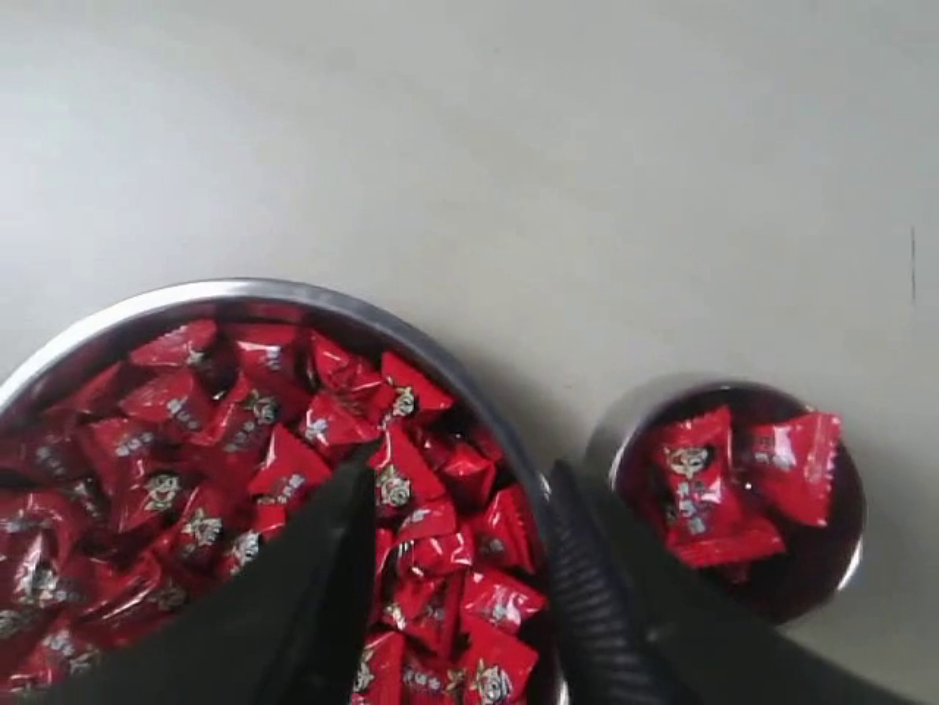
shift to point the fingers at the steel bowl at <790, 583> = Right 9 centimetres, down 7 centimetres
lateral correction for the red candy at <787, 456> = Right
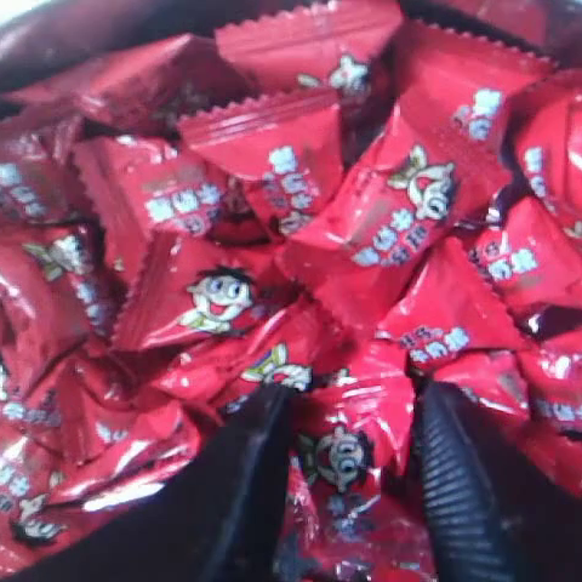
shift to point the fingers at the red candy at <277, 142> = Left 1 centimetre, up 5 centimetres
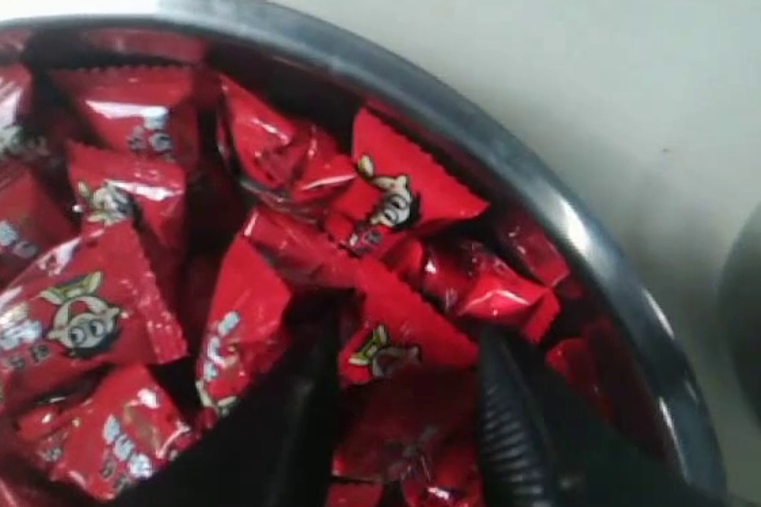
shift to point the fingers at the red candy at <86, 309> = Left 6 centimetres, up 1 centimetre
